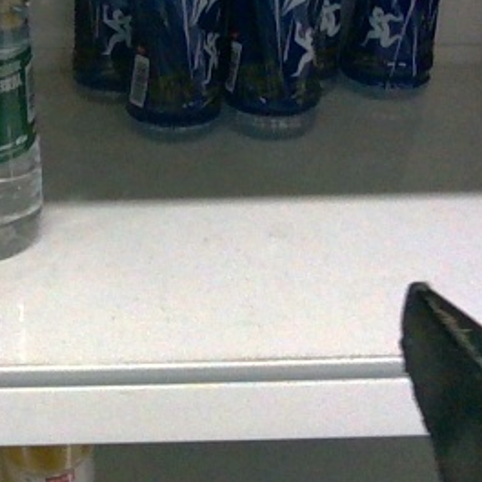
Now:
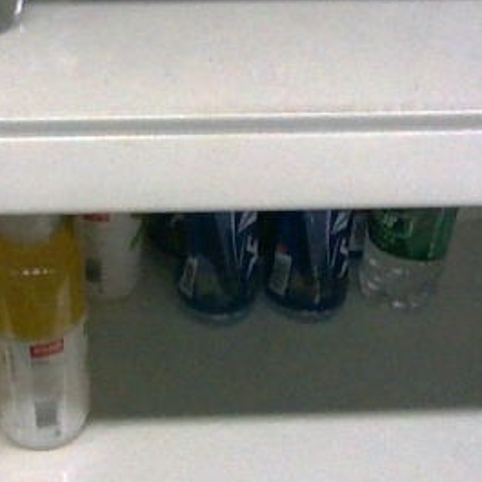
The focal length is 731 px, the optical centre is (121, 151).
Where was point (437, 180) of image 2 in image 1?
[380, 416]
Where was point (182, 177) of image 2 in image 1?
[175, 415]
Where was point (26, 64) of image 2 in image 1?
[47, 293]
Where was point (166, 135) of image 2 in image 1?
[162, 383]
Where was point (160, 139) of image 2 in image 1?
[158, 387]
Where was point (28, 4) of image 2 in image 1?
[45, 205]
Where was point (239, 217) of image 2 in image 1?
hidden
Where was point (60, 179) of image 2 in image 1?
[78, 417]
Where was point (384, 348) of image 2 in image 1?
[360, 450]
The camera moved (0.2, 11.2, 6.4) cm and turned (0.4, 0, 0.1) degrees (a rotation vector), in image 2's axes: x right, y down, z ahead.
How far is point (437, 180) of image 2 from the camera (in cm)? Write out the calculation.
Match in image 1: (380, 416)
Lens distortion: small
With the camera's turn undone = (380, 416) rotated by (-0.4, 0, -0.1) degrees = (381, 421)
Parallax in y = 421 - 180 = 241 px
Pixels from centre = 421 - 151 = 270 px
Depth = (focal length · move down - pixels from centre · move ahead) / parallax = (731 · 11.2 - 270 · 6.4) / 241 = (8187.2 - 1728) / 241 = 6459.2 / 241 = 26.8 cm
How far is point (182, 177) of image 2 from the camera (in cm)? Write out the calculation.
Match in image 1: (175, 415)
Lens distortion: small
With the camera's turn undone = (175, 415) rotated by (-0.4, 0, -0.1) degrees = (176, 421)
Parallax in y = 421 - 177 = 244 px
Pixels from centre = 421 - 151 = 270 px
Depth = (focal length · move down - pixels from centre · move ahead) / parallax = (731 · 11.2 - 270 · 6.4) / 244 = (8187.2 - 1728) / 244 = 6459.2 / 244 = 26.5 cm
